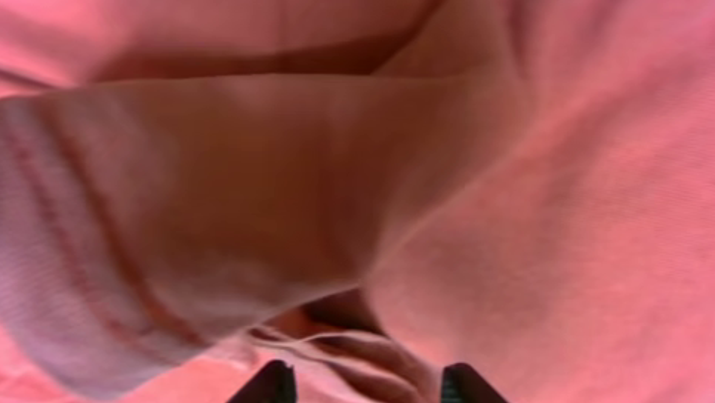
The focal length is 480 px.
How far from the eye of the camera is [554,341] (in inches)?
6.79

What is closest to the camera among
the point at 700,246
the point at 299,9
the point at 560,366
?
the point at 299,9

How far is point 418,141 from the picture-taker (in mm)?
131

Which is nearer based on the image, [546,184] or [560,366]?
[546,184]

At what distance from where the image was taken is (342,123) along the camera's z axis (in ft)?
0.428

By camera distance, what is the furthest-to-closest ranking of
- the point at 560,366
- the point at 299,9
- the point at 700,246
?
the point at 560,366 > the point at 700,246 > the point at 299,9

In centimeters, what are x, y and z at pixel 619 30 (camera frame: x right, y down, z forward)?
(6.9, -4.5, 12.5)

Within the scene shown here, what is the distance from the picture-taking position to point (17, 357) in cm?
18.2

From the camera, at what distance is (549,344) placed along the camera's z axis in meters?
0.173

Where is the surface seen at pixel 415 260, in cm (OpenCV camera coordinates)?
(1.9, 2.0, 16.0)

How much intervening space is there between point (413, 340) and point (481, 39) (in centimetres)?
10.4

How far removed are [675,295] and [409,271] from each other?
0.094 meters

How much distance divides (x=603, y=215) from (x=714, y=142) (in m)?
0.037

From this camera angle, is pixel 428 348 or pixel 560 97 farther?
pixel 428 348

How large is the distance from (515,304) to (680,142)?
7.2cm

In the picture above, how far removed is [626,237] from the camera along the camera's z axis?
15.4cm

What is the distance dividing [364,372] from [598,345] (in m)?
0.087

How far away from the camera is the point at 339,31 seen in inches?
5.13

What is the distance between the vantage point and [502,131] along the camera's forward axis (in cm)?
13.2

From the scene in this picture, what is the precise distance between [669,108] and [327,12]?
0.100 meters

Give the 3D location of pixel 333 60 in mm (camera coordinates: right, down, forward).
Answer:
(-6, -39, 134)

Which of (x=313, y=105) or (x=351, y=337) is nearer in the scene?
(x=313, y=105)

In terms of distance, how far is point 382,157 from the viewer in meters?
0.132
